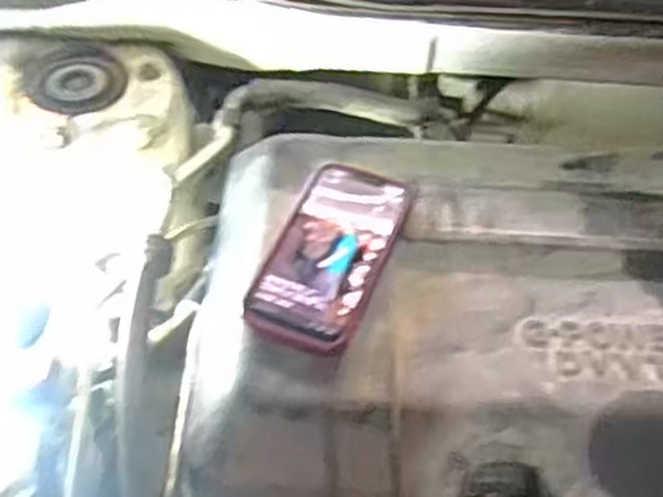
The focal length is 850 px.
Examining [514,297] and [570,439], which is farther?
[514,297]

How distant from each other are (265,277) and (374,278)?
0.245 ft

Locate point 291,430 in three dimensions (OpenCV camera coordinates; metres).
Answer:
(-0.025, 0.114, 0.530)

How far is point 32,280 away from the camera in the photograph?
740mm

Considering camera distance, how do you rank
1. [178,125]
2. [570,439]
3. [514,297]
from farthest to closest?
[178,125], [514,297], [570,439]

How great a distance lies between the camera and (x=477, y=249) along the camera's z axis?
60.9 cm

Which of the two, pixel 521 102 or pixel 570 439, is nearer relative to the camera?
pixel 570 439

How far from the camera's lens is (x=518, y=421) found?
53.7cm

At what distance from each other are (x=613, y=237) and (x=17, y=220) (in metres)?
0.49

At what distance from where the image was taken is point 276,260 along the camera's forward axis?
0.58 metres

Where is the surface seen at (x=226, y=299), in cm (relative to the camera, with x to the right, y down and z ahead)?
(-7.2, 3.5, 57.8)

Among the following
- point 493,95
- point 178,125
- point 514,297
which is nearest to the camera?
point 514,297

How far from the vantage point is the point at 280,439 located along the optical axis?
0.53 metres

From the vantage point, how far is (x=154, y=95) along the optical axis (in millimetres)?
765

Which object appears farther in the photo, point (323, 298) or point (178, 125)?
point (178, 125)

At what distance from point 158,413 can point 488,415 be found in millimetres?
298

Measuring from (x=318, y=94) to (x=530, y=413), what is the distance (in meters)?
0.41

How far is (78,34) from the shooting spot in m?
0.82

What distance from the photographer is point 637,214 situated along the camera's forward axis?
63.9 cm

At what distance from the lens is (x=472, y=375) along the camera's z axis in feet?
1.81

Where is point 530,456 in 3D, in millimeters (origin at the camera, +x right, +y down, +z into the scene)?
(126, 132, 539)

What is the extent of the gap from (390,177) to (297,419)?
0.20 meters

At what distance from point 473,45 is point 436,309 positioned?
278mm
